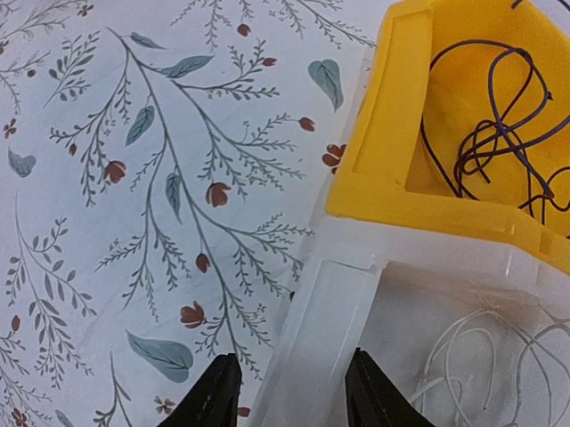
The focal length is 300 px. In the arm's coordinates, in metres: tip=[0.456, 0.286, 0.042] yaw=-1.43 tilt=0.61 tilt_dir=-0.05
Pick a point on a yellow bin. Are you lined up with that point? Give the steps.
Yellow bin: at (388, 182)
Where the gripper would land, going straight down: (290, 366)
Offset right in the image ≈ 0.034 m
Offset up in the image ≈ 0.061 m
Image right, in the arm's axes = (cos(yaw), sin(yaw)) = (cos(-1.43), sin(-1.43)) = (0.140, -0.990)
Image up, in the arm's axes = (-sin(yaw), cos(yaw)) = (0.990, 0.140)
Move = offset right * image right + offset up * image up = 0.034 * (0.140, -0.990) + 0.061 * (0.990, 0.140) = (0.065, -0.025) m
New position = tip + move = (0.456, 0.286) + (0.065, -0.025) = (0.521, 0.261) m
Length of the move = sqrt(0.065^2 + (-0.025)^2) = 0.070 m
Lined up (within 0.02 m)? 0.070 >= 0.02, so no
